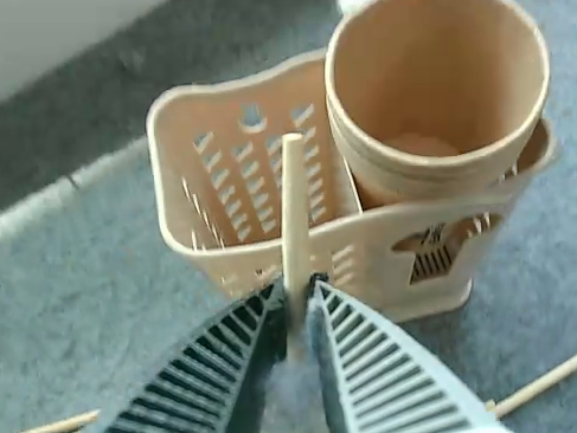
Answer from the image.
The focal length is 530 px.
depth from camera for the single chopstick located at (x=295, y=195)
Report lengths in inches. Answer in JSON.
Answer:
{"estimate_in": 5.1}
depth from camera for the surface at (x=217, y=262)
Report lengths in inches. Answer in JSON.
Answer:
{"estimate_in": 7.7}
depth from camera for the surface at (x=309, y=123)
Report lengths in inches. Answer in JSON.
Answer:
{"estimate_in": 9.9}
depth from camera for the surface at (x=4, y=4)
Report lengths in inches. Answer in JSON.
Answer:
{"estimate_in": 15.7}
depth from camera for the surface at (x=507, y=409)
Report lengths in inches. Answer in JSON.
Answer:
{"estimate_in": 11.5}
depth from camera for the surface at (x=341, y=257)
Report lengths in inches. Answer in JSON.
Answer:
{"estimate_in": 8.6}
